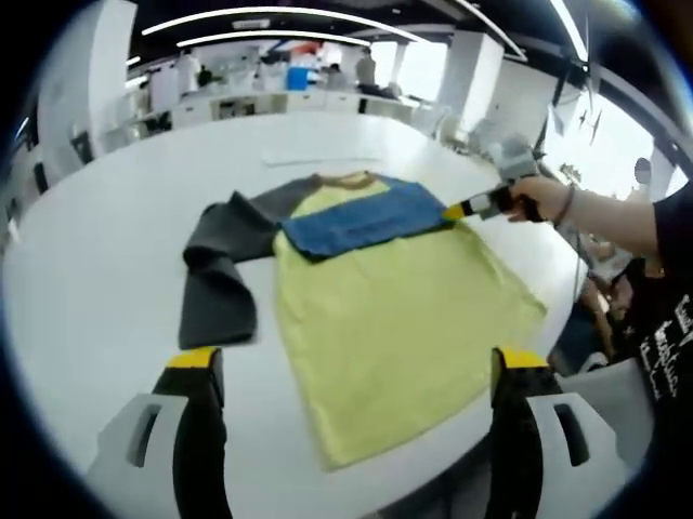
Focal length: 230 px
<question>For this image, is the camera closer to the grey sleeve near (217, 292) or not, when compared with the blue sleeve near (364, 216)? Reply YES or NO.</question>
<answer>YES</answer>
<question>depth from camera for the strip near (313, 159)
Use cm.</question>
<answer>The strip near (313, 159) sits 49.7 centimetres from the camera.</answer>
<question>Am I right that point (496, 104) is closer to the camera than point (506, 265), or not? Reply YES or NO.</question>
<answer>NO</answer>
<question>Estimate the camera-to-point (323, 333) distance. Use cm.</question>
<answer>Measured from the camera, point (323, 333) is 20.8 centimetres away.</answer>
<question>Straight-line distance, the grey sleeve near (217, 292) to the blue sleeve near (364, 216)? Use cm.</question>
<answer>A straight line from the grey sleeve near (217, 292) to the blue sleeve near (364, 216) would be 23.5 centimetres long.</answer>
